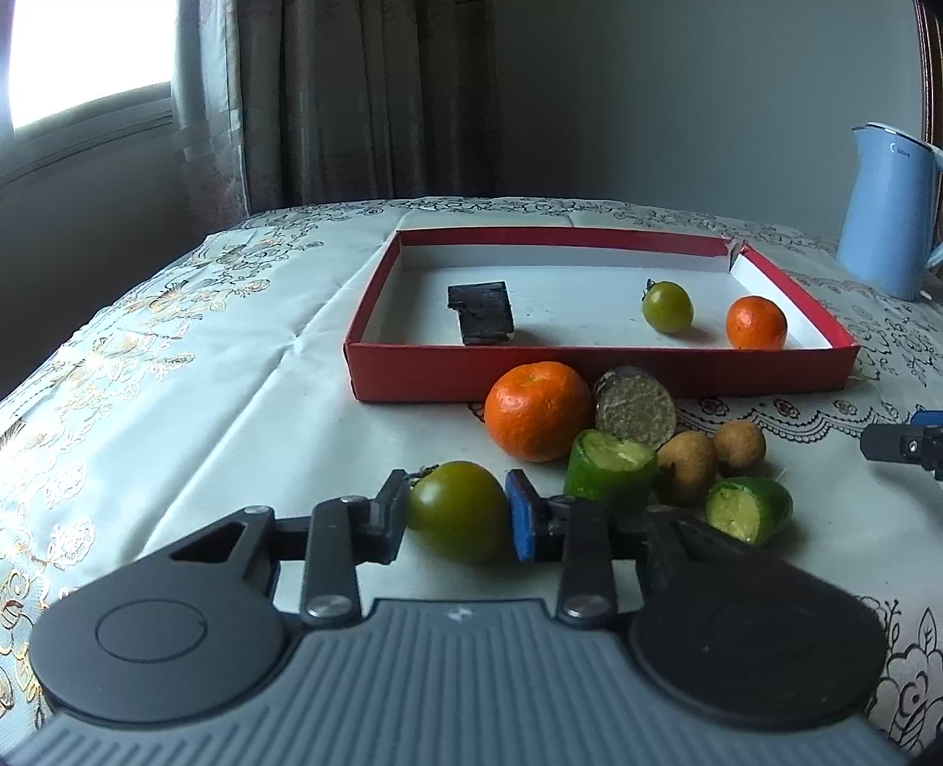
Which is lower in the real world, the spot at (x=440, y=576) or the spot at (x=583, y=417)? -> The spot at (x=440, y=576).
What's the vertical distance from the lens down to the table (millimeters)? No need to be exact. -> Roughly 137 mm.
